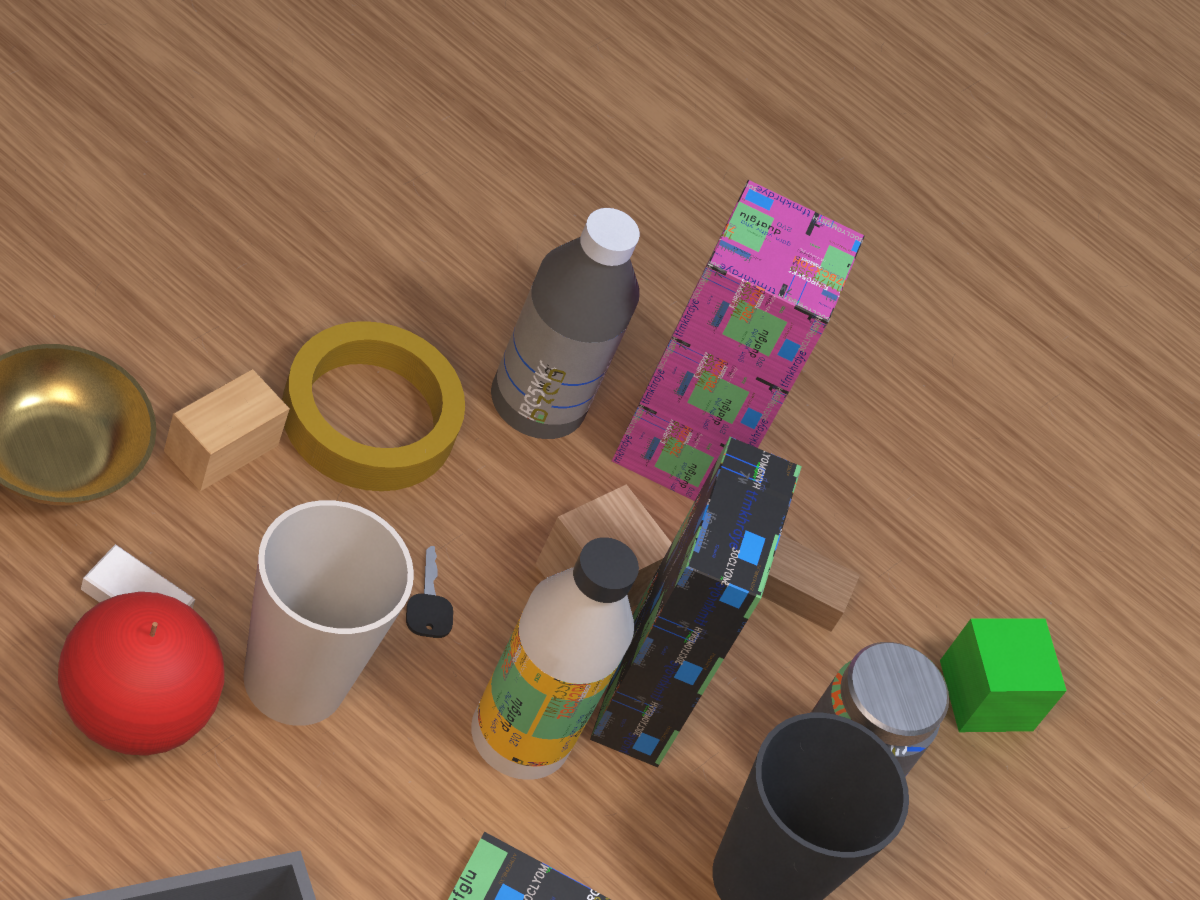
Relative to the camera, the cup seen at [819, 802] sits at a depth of 1.41 metres.
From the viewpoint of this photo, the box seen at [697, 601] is 1.32 metres away.
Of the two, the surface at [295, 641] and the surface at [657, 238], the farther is the surface at [657, 238].
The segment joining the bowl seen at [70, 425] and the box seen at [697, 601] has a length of 0.38 metres.
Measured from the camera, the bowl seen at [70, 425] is 1.46 metres away.
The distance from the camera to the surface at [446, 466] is 1.52 metres.
